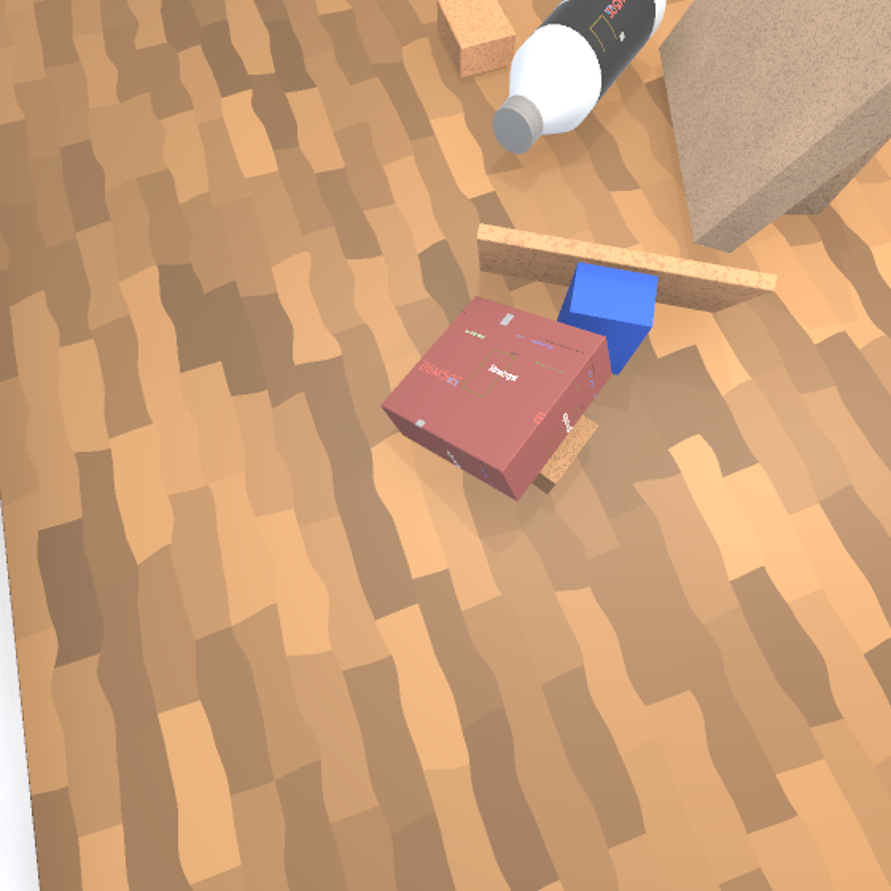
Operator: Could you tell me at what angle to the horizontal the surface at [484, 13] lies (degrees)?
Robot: 0
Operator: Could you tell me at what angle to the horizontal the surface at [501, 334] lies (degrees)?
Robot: 25
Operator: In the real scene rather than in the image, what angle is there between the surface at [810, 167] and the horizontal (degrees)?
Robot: 90
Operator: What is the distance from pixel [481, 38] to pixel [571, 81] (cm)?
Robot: 9
